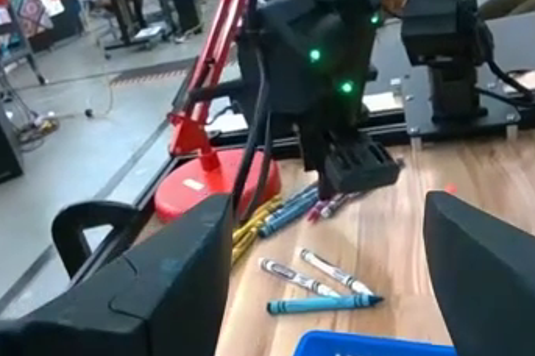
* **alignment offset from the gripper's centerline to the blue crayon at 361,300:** right: 4.7 cm / down: 20.0 cm
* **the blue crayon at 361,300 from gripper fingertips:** 30.4 cm
